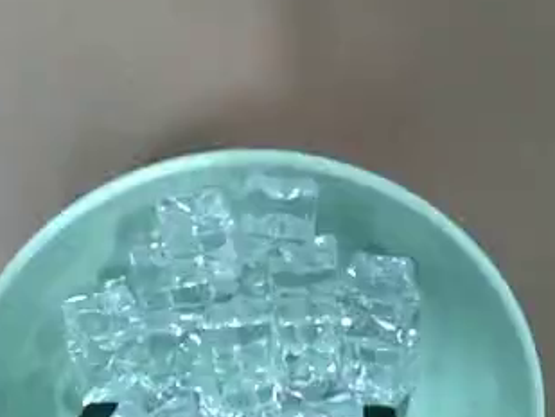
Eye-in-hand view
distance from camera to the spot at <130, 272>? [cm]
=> around 17.5 cm
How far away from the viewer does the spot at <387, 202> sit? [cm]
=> around 17.0 cm
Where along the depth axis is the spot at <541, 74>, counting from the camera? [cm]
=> around 20.0 cm
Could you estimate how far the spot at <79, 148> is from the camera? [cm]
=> around 19.9 cm
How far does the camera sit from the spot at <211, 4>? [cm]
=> around 19.3 cm
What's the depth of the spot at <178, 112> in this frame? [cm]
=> around 19.8 cm
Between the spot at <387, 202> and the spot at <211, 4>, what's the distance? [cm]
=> around 7.5 cm
